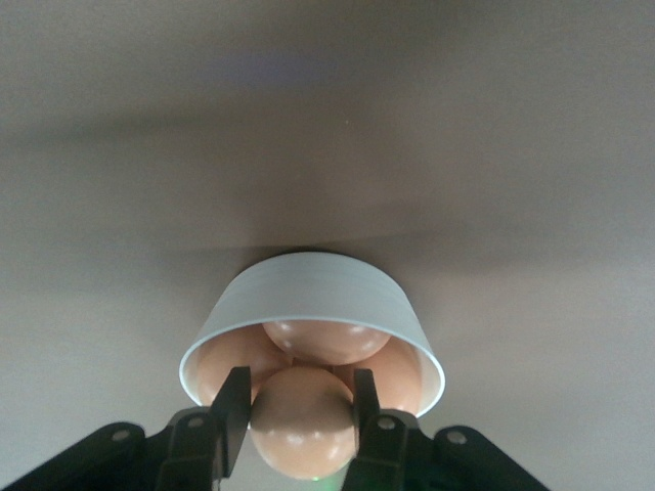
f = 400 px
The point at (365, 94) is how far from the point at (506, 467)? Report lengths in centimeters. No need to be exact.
11 cm.

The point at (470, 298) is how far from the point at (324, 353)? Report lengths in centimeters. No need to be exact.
9 cm.

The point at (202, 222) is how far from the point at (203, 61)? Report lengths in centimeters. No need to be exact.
7 cm.

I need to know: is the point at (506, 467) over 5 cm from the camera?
Yes.

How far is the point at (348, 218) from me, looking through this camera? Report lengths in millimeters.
166 mm.

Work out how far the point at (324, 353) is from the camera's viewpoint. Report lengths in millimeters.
159 mm.

